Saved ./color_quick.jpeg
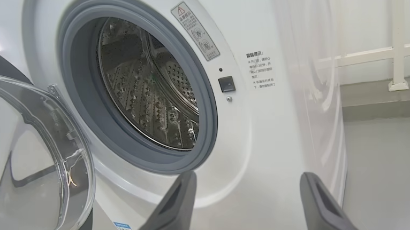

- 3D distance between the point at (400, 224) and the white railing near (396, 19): 80.2 centimetres
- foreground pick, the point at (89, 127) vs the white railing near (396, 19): the point at (89, 127)
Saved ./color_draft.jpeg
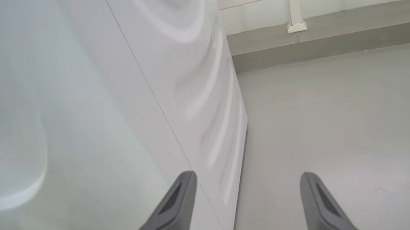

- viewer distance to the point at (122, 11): 26.3 centimetres
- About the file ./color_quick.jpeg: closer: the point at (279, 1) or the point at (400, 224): the point at (279, 1)
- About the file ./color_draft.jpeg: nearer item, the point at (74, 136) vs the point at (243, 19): the point at (74, 136)
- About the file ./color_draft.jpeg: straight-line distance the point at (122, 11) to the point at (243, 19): 98.2 centimetres
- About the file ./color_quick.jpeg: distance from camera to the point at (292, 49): 34.2 centimetres
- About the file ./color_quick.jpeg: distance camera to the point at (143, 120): 69.7 centimetres
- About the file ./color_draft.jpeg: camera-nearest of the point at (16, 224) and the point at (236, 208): the point at (16, 224)
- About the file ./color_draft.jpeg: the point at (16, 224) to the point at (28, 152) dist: 17.0 centimetres
